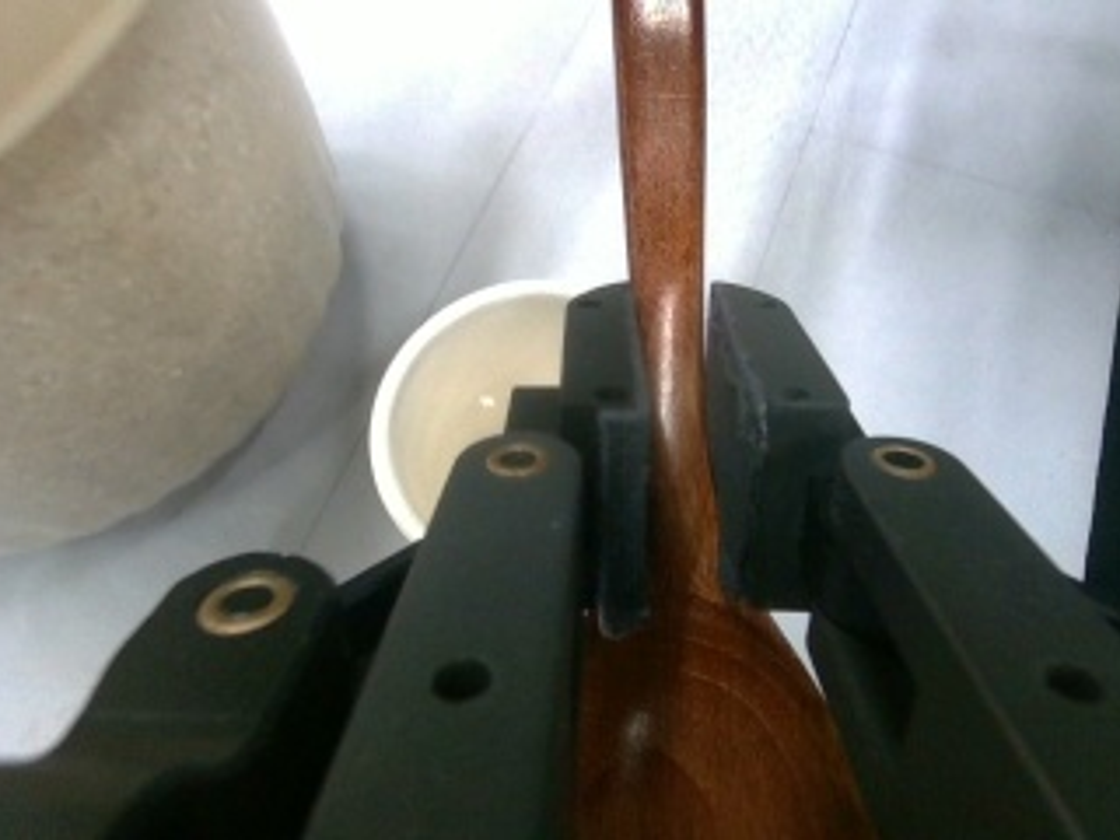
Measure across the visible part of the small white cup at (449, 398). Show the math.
Actual span ≈ 5.5 cm
Edges: (376, 481), (555, 280)
Span in the image = √((555 − 376)² + (481 − 280)²) = 269 px
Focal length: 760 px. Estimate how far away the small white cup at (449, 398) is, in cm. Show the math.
Distance = focal length × actual span / span in the image = 760 × 5.5 / 269 = 15.5 cm
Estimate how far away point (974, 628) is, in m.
0.058
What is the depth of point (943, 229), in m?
0.246
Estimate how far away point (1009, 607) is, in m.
0.060
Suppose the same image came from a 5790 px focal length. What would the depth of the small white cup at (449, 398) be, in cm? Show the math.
Distance = focal length × actual span / span in the image = 5790 × 5.5 / 269 = 118.4 cm
